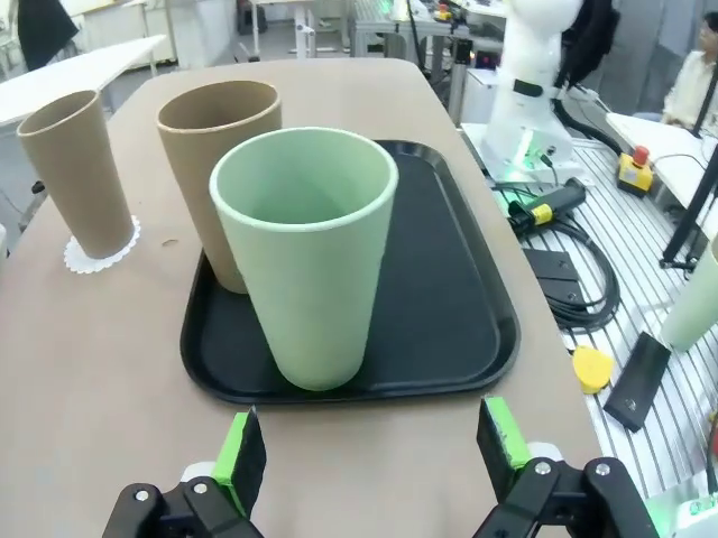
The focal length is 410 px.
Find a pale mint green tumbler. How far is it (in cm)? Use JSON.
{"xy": [303, 196], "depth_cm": 23.7}
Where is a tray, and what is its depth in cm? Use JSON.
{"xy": [444, 325], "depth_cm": 31.9}
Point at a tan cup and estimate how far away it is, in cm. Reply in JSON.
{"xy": [63, 137], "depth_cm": 25.3}
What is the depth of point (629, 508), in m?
0.066
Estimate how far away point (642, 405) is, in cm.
39.5
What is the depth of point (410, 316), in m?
0.324
